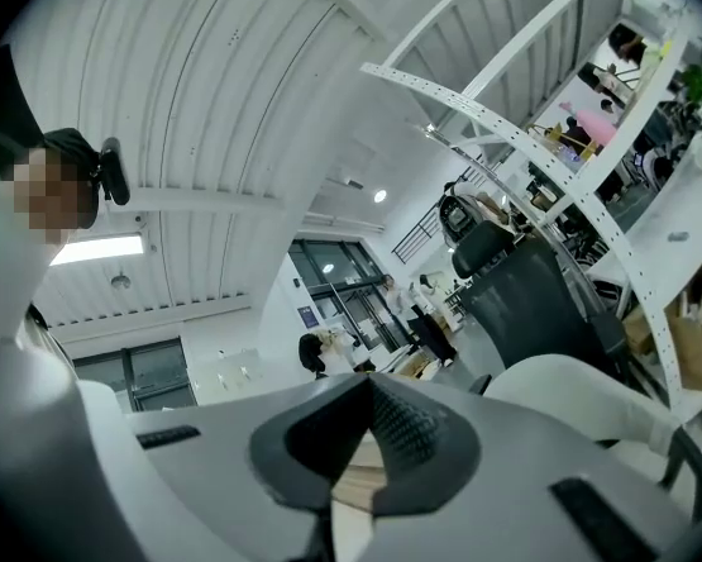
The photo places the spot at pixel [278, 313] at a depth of 3.23 metres.
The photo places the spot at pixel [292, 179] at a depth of 1.79 metres.
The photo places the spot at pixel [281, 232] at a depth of 2.15 metres.
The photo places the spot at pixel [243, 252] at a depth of 2.28 metres.
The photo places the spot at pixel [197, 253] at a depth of 1.90 metres.
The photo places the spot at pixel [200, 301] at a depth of 2.43 metres.
